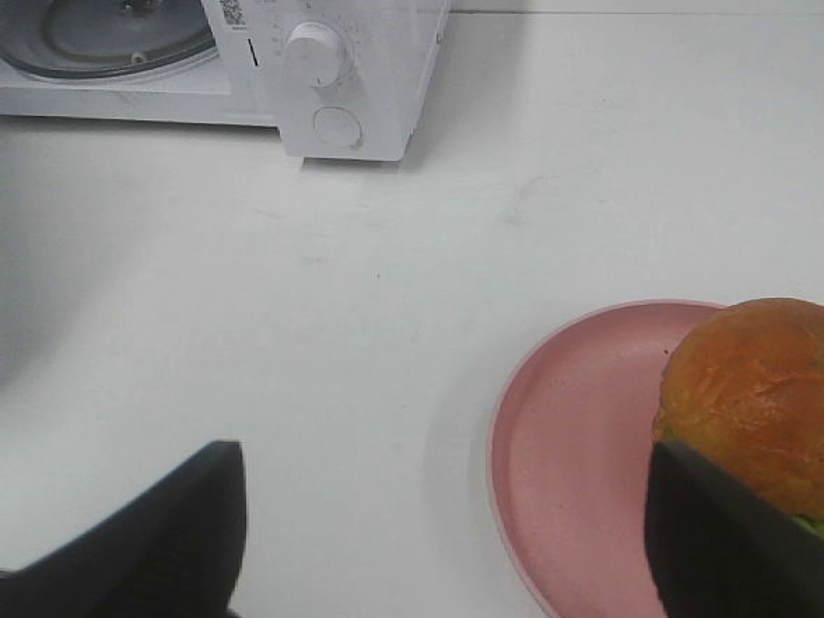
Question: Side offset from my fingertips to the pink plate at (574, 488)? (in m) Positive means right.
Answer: 0.070

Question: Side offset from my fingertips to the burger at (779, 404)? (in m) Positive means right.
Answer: 0.137

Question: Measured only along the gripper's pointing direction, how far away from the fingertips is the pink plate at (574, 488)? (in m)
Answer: 0.204

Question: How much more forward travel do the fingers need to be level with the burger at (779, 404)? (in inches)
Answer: 5.8

